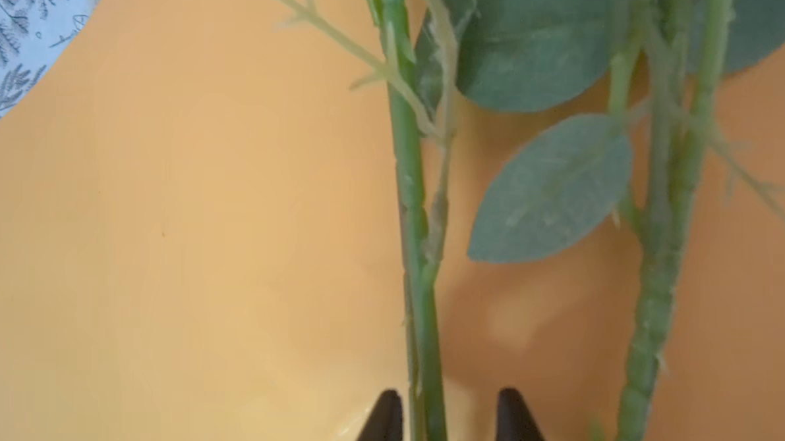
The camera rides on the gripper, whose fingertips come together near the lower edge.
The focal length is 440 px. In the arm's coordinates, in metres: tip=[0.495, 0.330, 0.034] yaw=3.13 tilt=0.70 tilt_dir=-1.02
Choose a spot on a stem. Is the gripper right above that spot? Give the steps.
Stem: at (674, 170)
Where the gripper would land: (463, 399)
Error right in the image ≈ 0.046 m
Error up in the image ≈ 0.048 m
Image right, in the arm's axes = (cos(yaw), sin(yaw)) = (cos(3.13), sin(3.13)) = (-1.000, 0.012)
Image up, in the arm's axes = (-sin(yaw), cos(yaw)) = (-0.012, -1.000)
Move = error right × image right + error up × image up = 0.046 × (-1.000, 0.012) + 0.048 × (-0.012, -1.000) = (-0.047, -0.047) m
New position = tip + move = (0.495, 0.330) + (-0.047, -0.047) = (0.448, 0.283) m
Length of the move = √((-0.047)² + (-0.047)²) = 0.066 m
Lined up (within 0.02 m)? 0.066 ≥ 0.02, so no
